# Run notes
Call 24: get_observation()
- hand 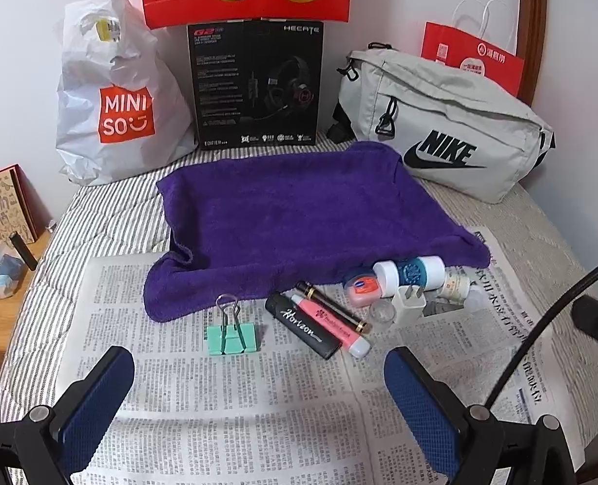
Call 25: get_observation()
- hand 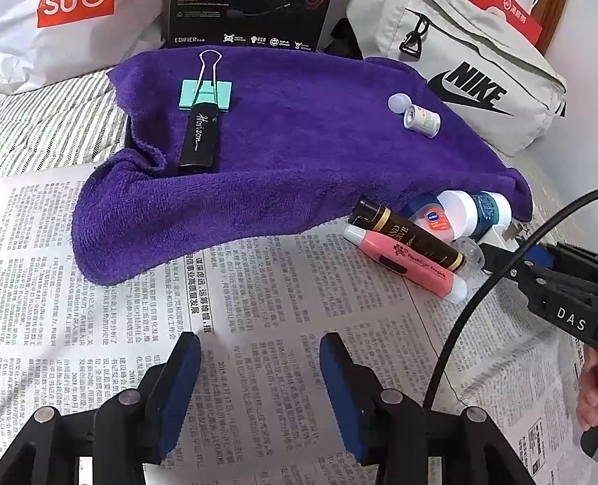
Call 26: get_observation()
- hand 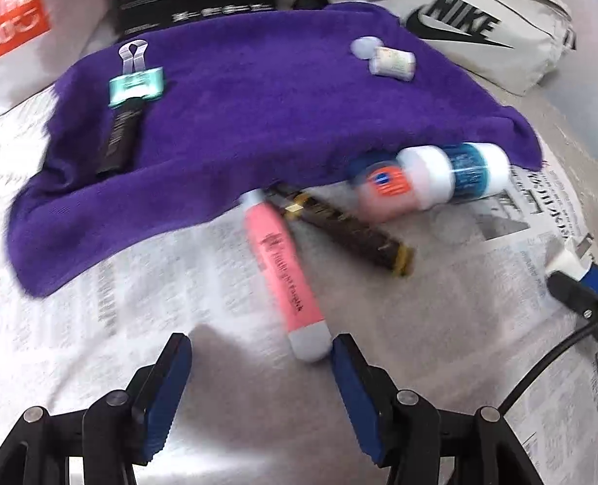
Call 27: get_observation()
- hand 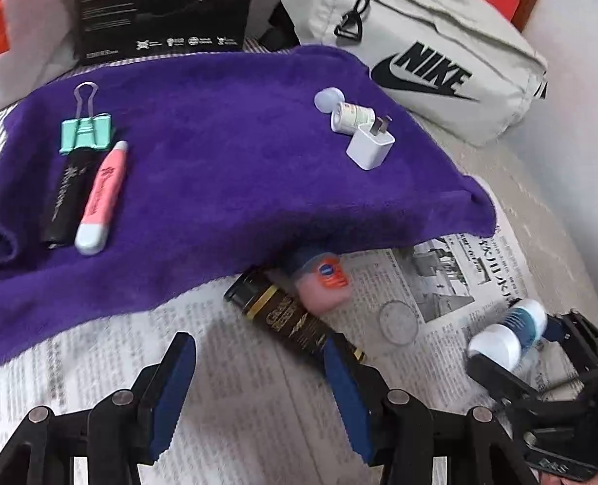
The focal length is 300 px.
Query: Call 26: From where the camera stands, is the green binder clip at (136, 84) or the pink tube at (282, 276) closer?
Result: the pink tube
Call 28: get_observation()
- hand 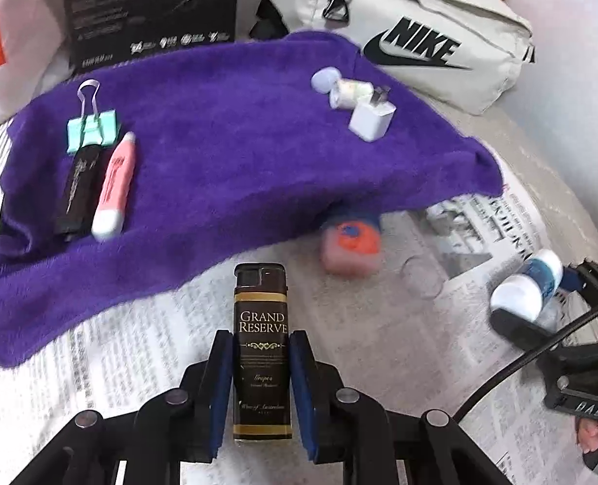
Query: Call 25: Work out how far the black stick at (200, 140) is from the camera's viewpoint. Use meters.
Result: The camera is 0.178 m from the black stick at (200, 140).
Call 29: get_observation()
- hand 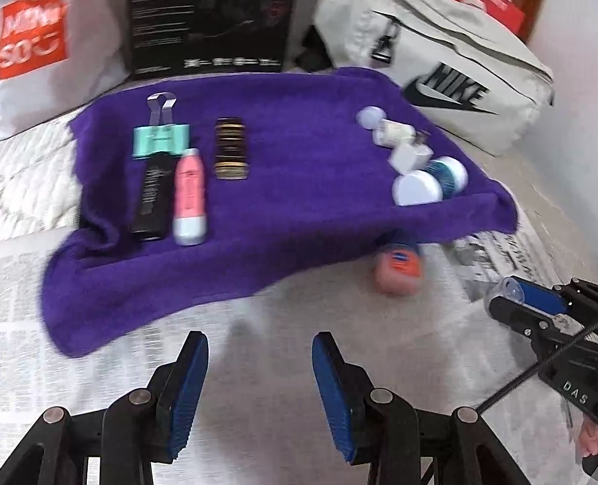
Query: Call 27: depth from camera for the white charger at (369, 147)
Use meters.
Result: Approximately 0.219 m.
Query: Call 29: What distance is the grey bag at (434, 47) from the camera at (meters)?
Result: Close to 0.293 m.
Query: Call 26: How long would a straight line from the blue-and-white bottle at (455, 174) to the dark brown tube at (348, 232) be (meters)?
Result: approx 0.070 m
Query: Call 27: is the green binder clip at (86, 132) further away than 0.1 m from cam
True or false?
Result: true
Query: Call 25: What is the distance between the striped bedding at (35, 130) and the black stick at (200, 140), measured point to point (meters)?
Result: Roughly 0.171 m in a straight line.
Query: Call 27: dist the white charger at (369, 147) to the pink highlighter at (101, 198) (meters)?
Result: 0.189 m or so.
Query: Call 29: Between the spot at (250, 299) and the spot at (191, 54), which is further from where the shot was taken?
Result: The more distant is the spot at (191, 54).
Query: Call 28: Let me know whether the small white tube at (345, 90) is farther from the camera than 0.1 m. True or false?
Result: true
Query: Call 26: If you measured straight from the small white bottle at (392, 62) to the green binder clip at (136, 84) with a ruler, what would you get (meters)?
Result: It comes to 0.211 m.
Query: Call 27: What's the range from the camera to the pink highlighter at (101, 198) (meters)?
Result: About 0.144 m.
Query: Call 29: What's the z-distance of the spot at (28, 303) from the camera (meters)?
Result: It's 0.124 m away.
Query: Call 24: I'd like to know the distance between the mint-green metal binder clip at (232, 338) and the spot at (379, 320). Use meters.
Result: Best guess: 0.140 m.
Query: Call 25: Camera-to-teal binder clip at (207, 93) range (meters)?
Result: 0.215 m.
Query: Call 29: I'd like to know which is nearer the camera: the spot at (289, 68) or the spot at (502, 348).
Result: I'd say the spot at (502, 348).
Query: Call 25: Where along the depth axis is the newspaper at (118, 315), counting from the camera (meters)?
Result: Depth: 0.116 m.
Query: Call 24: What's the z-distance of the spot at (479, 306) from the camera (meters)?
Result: The camera is 0.296 m from the spot at (479, 306).
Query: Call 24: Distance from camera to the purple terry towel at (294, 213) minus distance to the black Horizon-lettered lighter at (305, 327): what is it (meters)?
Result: Approximately 0.124 m.
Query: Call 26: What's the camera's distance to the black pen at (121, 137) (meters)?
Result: About 0.159 m from the camera.
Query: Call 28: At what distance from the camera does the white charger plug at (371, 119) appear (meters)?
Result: Roughly 0.218 m from the viewpoint.
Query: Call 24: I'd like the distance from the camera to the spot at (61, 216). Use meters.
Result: It's 0.596 m away.
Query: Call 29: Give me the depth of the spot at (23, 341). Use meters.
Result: The depth is 0.110 m.
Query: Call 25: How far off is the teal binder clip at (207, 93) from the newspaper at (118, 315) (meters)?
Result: The distance is about 0.185 m.
